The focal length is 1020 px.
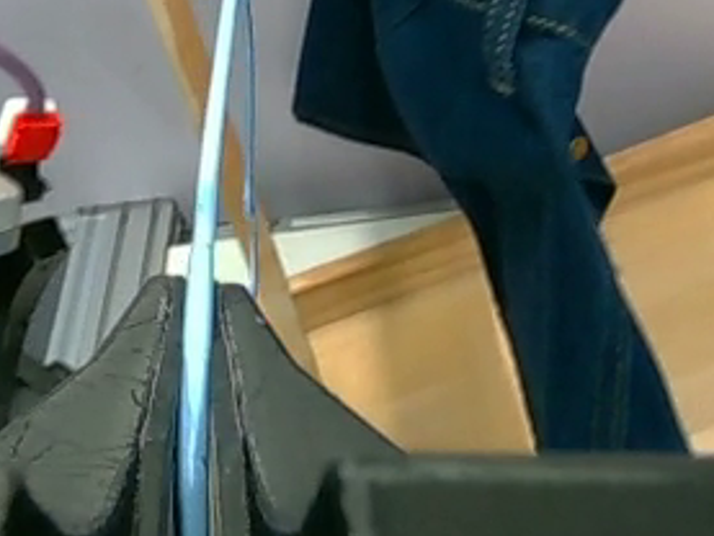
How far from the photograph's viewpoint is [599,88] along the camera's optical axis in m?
0.822

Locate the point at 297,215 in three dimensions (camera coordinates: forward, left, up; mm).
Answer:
(918, 54, 48)

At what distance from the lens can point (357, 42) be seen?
71.9 centimetres

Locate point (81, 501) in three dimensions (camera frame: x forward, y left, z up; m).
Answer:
(0.067, 0.018, -0.015)

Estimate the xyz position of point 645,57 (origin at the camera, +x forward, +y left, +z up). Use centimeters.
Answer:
(79.9, -21.7, 16.1)

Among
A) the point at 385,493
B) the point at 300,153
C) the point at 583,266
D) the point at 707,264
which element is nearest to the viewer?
the point at 385,493

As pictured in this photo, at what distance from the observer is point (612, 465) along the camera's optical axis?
3.6 cm

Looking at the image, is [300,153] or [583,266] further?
[300,153]

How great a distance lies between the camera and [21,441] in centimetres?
8.4

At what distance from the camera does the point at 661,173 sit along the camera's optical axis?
796 mm

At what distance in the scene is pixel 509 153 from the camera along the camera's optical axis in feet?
1.088

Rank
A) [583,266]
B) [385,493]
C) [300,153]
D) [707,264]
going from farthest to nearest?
1. [300,153]
2. [707,264]
3. [583,266]
4. [385,493]

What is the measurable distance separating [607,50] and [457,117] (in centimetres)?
47.0

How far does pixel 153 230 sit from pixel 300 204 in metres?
0.134

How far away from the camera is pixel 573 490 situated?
35 millimetres

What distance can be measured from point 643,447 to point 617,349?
0.127ft

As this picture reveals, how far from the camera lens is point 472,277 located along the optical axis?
787 mm

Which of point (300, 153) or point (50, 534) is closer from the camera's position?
point (50, 534)

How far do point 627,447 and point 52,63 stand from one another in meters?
0.581

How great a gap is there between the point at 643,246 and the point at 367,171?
0.763ft

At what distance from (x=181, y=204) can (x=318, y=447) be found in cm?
84.2

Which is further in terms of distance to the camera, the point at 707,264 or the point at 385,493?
the point at 707,264

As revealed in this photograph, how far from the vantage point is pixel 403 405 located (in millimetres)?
728
